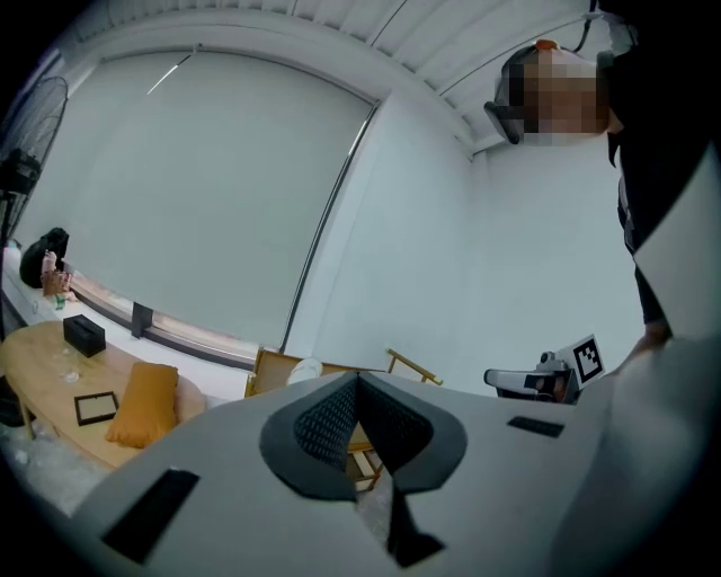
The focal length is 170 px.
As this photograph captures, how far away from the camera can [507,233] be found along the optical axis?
36.94 inches

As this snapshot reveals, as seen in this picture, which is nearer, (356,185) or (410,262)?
(356,185)

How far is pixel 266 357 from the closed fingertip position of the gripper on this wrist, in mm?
705

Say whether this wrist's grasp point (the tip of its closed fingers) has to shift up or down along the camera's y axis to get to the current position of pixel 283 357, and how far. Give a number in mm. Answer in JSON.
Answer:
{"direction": "down", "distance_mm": 254}

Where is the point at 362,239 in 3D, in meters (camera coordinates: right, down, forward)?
(0.015, -0.242, 0.822)

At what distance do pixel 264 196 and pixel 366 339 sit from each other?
939mm

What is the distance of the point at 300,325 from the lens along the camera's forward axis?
28.54 inches

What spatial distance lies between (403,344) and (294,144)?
1.37m

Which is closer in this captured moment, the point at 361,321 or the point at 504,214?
the point at 361,321

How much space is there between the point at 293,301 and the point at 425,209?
3.187 ft

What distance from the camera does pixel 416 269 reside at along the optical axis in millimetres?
976

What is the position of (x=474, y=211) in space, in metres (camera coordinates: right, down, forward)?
(0.956, -0.638, 1.178)

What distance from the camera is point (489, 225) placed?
3.478 ft

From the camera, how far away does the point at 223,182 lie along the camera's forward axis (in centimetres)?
66.4

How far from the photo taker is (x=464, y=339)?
3.399 ft

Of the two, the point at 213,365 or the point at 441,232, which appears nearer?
the point at 213,365

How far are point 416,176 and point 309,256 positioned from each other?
83.6 cm

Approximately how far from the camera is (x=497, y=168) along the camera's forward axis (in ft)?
3.41

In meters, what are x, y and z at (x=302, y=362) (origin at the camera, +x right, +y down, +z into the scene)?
(-0.242, 0.316, 0.671)

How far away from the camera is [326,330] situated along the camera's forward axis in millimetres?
782

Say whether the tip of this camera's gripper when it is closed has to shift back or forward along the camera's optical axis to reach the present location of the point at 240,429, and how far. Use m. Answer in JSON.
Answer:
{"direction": "back", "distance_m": 0.068}

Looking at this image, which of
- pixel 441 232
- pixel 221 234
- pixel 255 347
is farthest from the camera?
pixel 441 232

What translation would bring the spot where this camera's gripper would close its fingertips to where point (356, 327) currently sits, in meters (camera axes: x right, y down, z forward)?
(-0.022, 0.146, 0.738)

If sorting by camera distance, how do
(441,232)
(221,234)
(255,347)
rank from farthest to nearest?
(441,232) > (255,347) > (221,234)

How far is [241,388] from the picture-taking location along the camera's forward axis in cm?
70.9

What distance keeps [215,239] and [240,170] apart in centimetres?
39.5

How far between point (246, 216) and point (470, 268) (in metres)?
1.48
